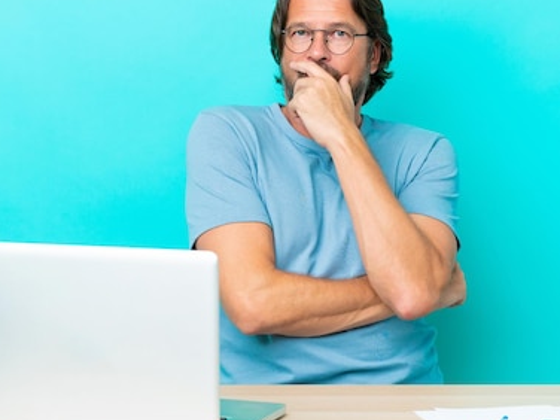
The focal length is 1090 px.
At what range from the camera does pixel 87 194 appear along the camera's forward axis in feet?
9.30

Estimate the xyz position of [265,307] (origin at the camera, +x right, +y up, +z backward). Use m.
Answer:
(-0.03, -0.18, -2.01)

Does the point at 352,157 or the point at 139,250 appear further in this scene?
the point at 352,157

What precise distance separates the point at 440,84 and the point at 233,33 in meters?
0.56

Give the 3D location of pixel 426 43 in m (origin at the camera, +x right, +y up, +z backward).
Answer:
(0.38, 0.43, -2.83)

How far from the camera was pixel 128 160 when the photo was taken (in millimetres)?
2829

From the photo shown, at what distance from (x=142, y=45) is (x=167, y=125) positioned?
0.22m

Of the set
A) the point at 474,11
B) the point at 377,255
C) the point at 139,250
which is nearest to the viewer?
the point at 139,250

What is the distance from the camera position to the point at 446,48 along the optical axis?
2.83 m

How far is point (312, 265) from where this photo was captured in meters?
2.26

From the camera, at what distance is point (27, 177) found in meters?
2.83

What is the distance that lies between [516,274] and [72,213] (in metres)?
1.17

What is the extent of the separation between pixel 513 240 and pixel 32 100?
130cm

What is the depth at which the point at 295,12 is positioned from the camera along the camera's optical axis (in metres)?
2.51

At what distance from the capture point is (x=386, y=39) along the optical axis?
2.60 meters

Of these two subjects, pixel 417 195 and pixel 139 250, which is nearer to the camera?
pixel 139 250

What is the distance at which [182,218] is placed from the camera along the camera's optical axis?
2845mm

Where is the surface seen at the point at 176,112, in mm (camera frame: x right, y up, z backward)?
(-266, 251, -2826)

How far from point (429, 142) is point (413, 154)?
0.05 metres

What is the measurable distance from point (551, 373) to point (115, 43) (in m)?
1.43

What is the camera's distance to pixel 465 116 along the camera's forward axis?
9.32ft

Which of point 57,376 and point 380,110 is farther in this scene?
point 380,110

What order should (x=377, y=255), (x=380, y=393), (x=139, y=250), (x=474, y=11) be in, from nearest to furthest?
(x=139, y=250), (x=380, y=393), (x=377, y=255), (x=474, y=11)
